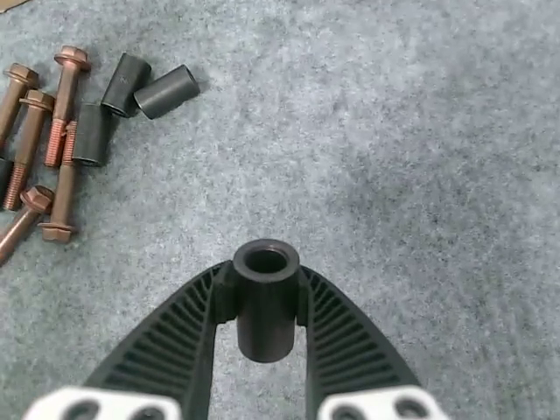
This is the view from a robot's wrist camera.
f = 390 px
(1) From where the camera is, is the black sleeve at 265,301 the more distant one compared to the bolts at 61,130?
A) Yes
B) No
Solution: B
(2) The surface at 331,34 — depth?
A) 5.1 cm
B) 2.4 cm
C) 10.8 cm
D) 23.0 cm
Solution: D
(3) Estimate the camera's range to the surface at 241,134.
A) 59.7 cm
B) 37.0 cm
C) 22.9 cm
Solution: C
(4) How much depth separates the surface at 409,405 from the surface at 353,269?
A) 13.2 cm
B) 4.6 cm
C) 22.3 cm
D) 7.8 cm
Solution: A
(5) Estimate how far from the lens the surface at 445,99 is.
A) 4.2 cm
B) 12.4 cm
C) 7.2 cm
D) 21.3 cm
Solution: D
(6) Find the depth of the surface at 367,355.
A) 9.0 cm
B) 5.8 cm
Solution: A
(7) In the actual world, the black sleeve at 265,301 is how far from the bolts at 61,130?
A) 5.7 cm
B) 19.6 cm
C) 36.2 cm
D) 10.6 cm
Solution: B
